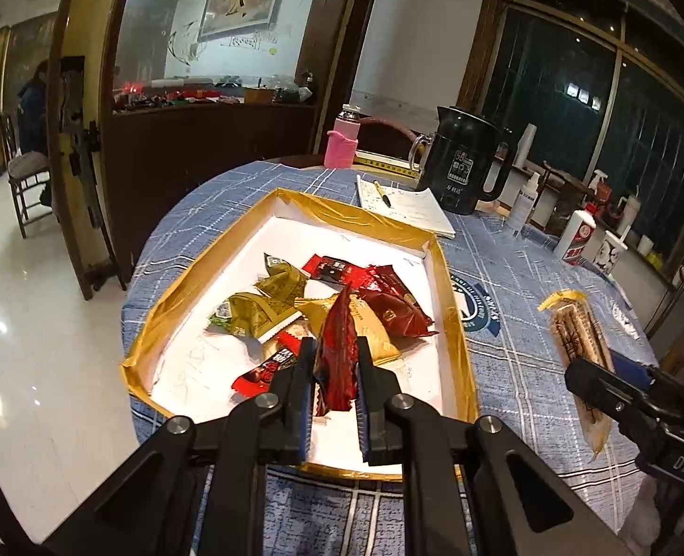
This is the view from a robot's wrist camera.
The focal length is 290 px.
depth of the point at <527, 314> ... 0.4 m
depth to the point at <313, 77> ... 1.4 m
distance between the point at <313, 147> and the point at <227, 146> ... 0.7 m
